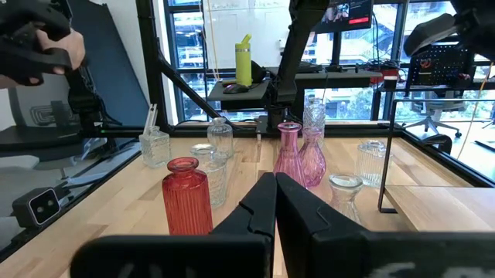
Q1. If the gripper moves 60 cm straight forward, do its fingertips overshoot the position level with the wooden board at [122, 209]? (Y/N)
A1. Y.

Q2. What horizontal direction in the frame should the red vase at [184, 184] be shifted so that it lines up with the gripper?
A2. Right.

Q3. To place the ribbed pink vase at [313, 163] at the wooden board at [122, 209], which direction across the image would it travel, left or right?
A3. Left.

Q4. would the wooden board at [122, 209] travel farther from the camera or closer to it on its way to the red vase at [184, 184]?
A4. Closer.

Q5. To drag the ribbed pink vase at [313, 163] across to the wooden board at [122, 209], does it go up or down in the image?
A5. Down.

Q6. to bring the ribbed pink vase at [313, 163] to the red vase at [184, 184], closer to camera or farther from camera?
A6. Closer.

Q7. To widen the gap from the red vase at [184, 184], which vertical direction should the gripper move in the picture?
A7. Up.

